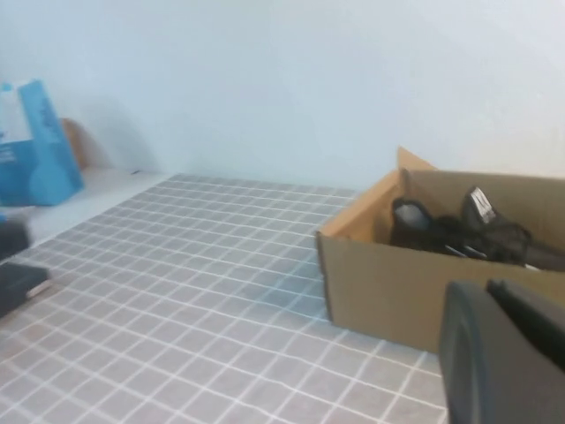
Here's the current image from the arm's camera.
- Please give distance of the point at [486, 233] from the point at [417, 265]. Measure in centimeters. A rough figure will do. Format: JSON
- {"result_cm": 15}
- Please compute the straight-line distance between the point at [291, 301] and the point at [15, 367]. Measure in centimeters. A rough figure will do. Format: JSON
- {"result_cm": 36}
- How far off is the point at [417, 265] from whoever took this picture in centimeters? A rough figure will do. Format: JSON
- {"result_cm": 52}
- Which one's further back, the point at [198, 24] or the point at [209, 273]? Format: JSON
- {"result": "point at [198, 24]"}
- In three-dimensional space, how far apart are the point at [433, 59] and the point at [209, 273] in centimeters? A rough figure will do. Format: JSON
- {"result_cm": 48}
